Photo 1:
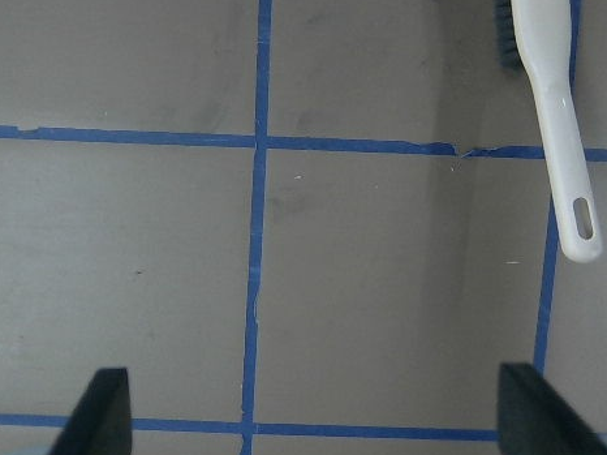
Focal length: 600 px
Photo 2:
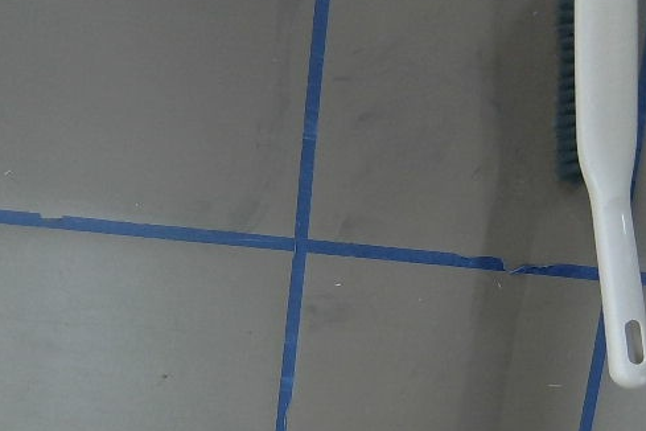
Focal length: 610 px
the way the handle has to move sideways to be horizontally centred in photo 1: left.
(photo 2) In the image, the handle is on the right.
